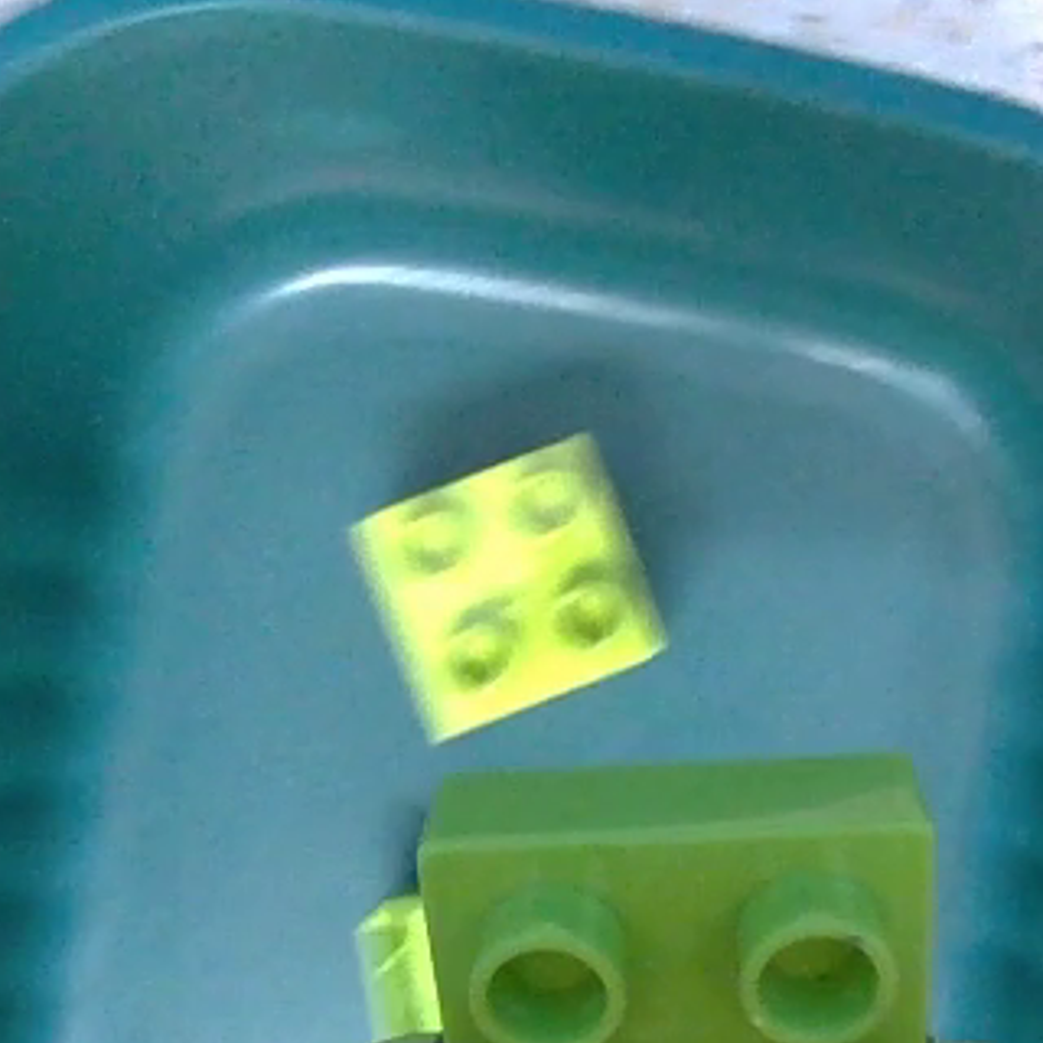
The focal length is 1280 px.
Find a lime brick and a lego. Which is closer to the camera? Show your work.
Lime brick: at (682, 953), depth ≈ 7.7 cm
Lego: at (506, 585), depth ≈ 17.3 cm
Depths: 7.7 < 17.3
Closer to the camera: lime brick
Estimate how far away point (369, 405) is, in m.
0.189
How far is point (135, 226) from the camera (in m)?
0.156
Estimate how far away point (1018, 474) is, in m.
0.188
